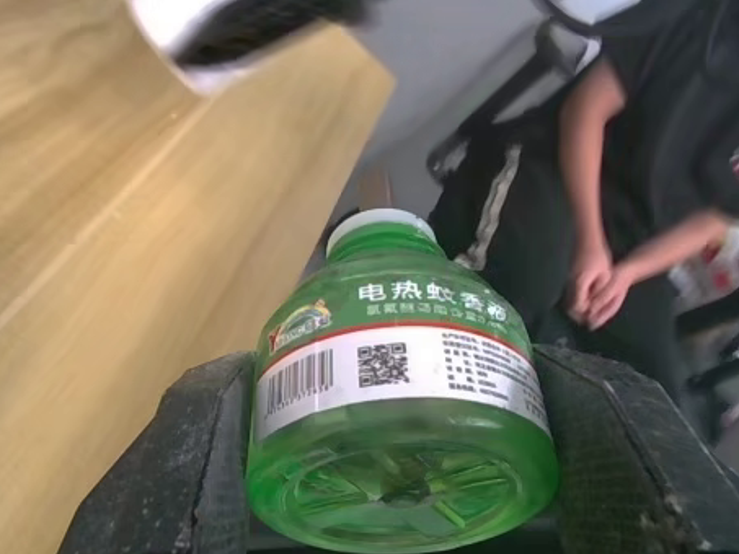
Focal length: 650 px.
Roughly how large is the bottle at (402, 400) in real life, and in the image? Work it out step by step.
Physical size ≈ 5.8 cm
Edges: (402, 212), (402, 553)
Apparent size = 553 − 212 = 341 px
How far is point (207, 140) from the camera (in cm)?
37.4
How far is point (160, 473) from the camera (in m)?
0.07
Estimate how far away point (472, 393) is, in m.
0.08
